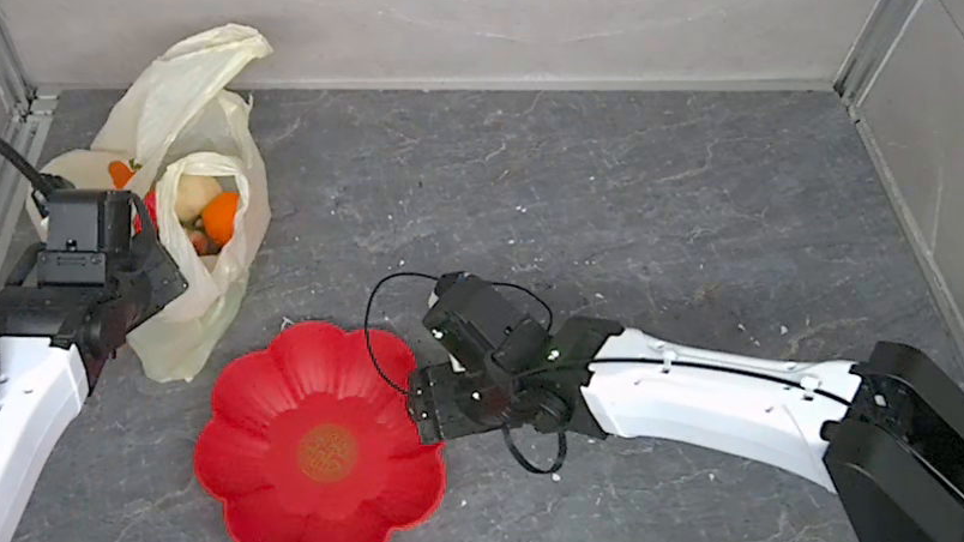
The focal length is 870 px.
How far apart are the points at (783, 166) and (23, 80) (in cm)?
104.9
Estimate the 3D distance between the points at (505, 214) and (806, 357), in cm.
37.6
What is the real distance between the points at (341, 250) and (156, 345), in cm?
25.3
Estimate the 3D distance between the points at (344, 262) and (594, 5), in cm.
47.6
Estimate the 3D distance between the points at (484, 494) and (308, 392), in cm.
21.1
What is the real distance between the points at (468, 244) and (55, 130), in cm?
58.5
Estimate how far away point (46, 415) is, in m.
0.529
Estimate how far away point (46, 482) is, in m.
0.886
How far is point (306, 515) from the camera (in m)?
0.860
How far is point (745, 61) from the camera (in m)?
1.242
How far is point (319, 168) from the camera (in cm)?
114.5
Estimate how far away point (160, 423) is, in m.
0.926
